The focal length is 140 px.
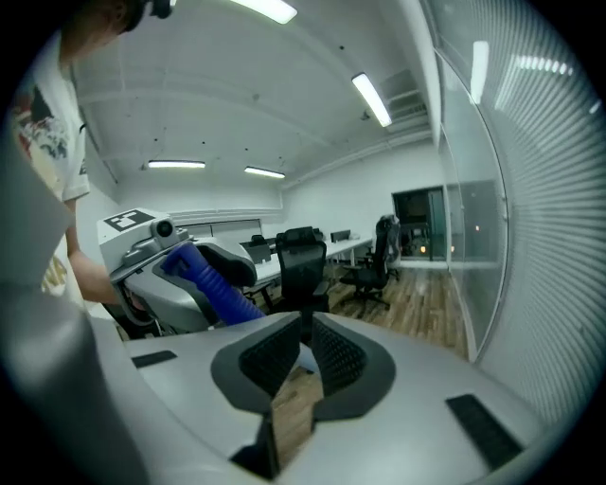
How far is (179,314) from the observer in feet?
0.228

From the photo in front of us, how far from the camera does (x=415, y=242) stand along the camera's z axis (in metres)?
3.631

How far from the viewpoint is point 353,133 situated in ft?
11.085

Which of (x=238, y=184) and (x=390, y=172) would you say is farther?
(x=238, y=184)

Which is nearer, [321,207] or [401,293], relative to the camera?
[401,293]

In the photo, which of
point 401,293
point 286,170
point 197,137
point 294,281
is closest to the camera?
point 294,281

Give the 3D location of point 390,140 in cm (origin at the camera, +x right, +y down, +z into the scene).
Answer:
(212.2, -255.3, 281.5)

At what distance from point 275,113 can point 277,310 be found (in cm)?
374.9

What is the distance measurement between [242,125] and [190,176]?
2518 mm

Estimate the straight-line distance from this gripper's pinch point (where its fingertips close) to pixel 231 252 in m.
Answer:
0.072

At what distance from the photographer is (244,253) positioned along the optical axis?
0.115 m

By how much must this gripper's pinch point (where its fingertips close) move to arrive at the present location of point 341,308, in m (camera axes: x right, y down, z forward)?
(0.596, 1.022, 2.092)

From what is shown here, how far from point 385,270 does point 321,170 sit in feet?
12.746

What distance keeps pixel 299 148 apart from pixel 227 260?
4.970 m

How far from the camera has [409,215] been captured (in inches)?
138.28

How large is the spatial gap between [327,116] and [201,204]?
14.809 feet

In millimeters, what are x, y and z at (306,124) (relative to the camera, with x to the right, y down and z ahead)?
(21, -2964, 2988)

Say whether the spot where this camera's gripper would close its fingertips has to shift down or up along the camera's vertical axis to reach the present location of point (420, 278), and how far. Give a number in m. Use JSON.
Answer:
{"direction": "down", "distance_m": 0.721}

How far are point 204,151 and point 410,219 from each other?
6.213m

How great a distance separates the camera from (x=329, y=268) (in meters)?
3.575

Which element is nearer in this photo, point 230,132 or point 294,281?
point 294,281

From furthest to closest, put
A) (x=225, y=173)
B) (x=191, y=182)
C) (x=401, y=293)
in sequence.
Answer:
(x=225, y=173) → (x=191, y=182) → (x=401, y=293)

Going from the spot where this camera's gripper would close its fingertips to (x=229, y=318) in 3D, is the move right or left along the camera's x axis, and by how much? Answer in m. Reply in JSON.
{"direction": "left", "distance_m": 0.059}

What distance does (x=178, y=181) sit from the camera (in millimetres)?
3429

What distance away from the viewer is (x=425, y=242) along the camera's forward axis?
3.408 metres

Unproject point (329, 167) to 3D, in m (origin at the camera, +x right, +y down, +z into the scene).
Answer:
(0.787, -2.432, 4.251)

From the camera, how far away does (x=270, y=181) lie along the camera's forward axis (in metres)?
5.752
